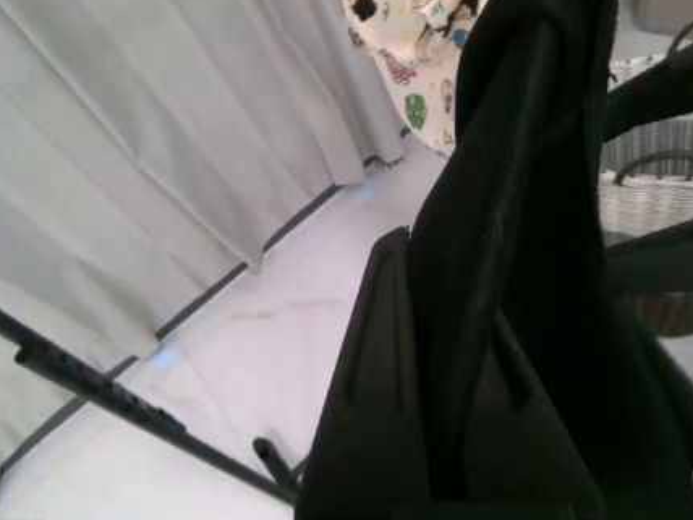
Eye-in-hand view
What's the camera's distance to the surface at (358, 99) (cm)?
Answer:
Approximately 152.7 cm.
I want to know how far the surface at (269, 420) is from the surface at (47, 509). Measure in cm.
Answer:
Approximately 63.1 cm.
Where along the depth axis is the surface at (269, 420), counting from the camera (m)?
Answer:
Approximately 1.319 m.
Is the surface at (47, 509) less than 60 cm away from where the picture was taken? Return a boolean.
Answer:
False
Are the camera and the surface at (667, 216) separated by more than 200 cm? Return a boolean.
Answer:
False
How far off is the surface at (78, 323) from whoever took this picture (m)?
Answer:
Approximately 1.409 m.
